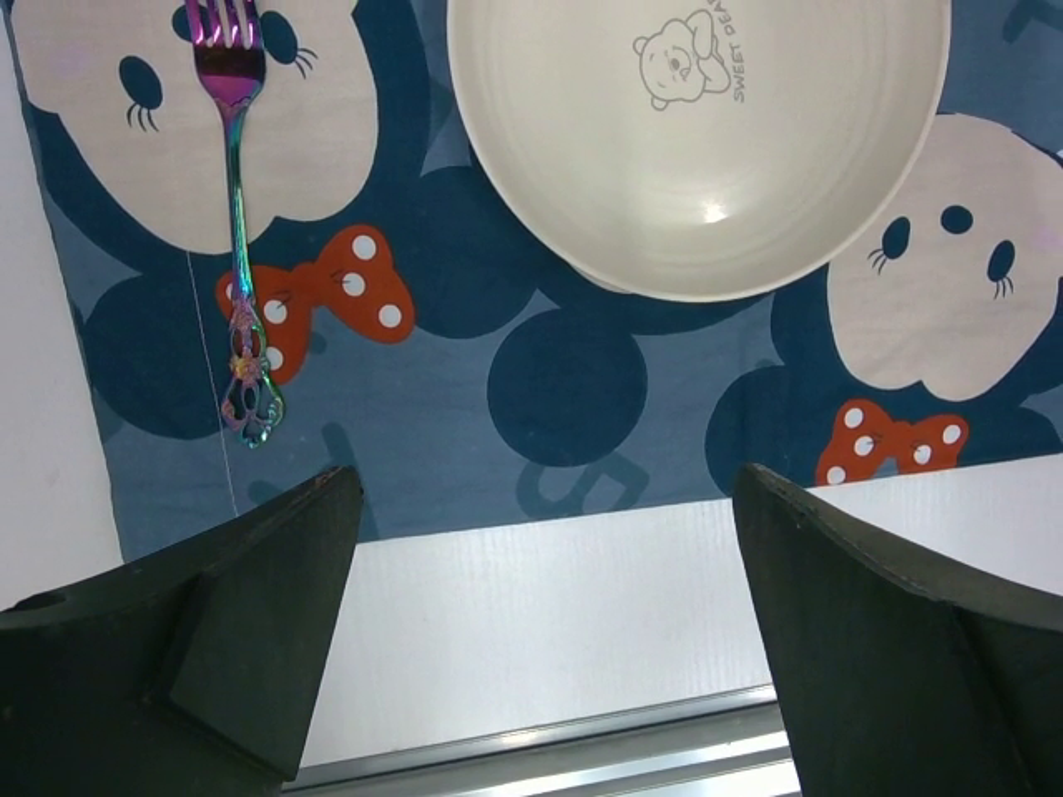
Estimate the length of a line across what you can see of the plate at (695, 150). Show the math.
True size ~ 18.2 cm
Edge pixels: (475, 151), (919, 151)
Apparent size = 919 - 475 = 444 px
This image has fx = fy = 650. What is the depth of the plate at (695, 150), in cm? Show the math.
Distance = focal length * true size / apparent size = 650 * 18.2 / 444 = 26.6 cm
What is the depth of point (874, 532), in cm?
10.1
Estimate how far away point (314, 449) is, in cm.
28.4
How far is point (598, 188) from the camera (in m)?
0.28
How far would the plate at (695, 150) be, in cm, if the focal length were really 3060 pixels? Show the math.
Distance = focal length * true size / apparent size = 3060 * 18.2 / 444 = 125.4 cm
